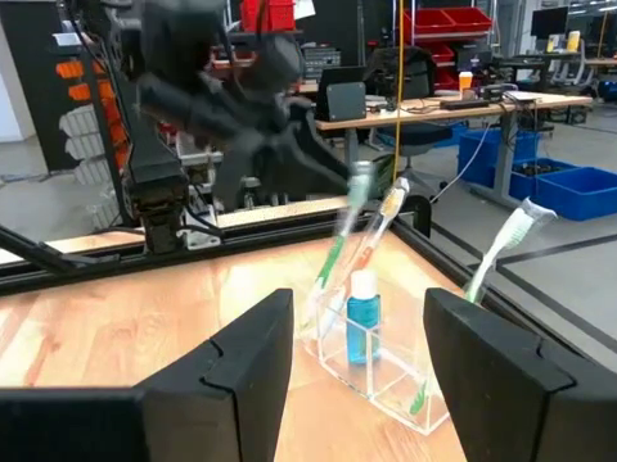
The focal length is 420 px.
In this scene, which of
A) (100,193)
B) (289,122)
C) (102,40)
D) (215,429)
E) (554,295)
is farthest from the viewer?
(100,193)

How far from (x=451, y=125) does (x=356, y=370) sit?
11.055 ft

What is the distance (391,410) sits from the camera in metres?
0.36

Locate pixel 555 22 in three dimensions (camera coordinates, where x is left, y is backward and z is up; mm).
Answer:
(-2751, -4515, 2323)

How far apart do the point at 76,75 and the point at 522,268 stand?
2653 mm

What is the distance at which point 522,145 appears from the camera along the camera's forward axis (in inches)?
122.99

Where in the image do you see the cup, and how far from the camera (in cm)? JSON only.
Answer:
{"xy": [379, 372], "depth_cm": 40.0}

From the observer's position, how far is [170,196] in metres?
0.60

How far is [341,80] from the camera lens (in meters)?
2.15

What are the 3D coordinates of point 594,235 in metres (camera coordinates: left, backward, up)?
(-1.762, -2.496, -0.027)

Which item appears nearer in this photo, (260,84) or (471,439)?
(471,439)

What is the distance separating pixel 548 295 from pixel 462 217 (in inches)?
40.28

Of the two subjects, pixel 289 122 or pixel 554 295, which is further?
pixel 554 295

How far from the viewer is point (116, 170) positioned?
7.936 feet

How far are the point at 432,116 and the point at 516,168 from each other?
3.914 ft

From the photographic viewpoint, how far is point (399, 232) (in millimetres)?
681

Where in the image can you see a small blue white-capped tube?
(363,325)

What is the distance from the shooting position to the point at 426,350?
42.4 cm

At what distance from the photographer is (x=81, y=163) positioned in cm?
246.8
